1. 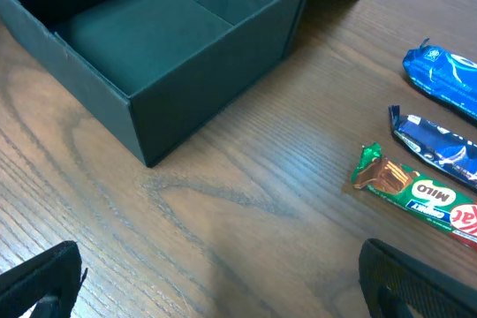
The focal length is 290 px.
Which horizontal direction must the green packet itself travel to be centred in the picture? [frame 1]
Left.
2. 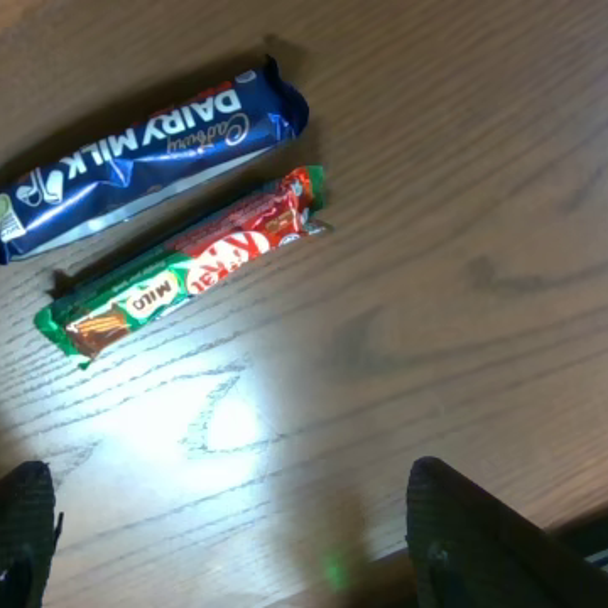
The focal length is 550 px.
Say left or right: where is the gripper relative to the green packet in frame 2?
Right.
